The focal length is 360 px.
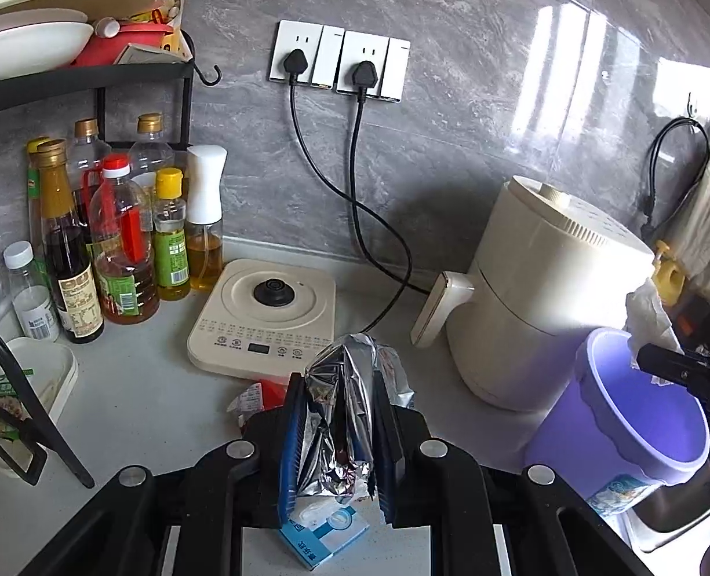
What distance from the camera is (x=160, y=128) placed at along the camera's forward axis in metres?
0.388

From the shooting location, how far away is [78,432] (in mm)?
262

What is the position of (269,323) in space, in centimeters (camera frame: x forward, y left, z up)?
(43.6, 10.6, -4.4)

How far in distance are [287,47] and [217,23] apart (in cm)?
11.1

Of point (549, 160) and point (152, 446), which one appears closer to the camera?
point (152, 446)

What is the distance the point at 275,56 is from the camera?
0.391 meters

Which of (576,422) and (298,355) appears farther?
(298,355)

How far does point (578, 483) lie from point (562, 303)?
18.4 centimetres

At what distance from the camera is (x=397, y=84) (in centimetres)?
41.5

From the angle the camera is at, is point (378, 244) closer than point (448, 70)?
No

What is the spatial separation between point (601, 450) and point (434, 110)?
1.477 feet

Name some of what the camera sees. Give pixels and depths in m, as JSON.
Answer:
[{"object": "bench", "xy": [146, 404], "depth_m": 0.321}, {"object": "crinkled foil wrapper", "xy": [342, 419], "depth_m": 0.100}, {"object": "blue box", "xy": [324, 537], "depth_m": 0.238}]

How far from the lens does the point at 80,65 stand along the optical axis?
0.198 metres

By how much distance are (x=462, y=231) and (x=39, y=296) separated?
24.07 inches

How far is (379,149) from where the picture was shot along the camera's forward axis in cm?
47.6

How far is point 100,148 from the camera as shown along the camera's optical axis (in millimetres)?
355

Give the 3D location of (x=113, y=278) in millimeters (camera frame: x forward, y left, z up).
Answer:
(364, 293, 13)

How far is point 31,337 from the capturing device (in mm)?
307
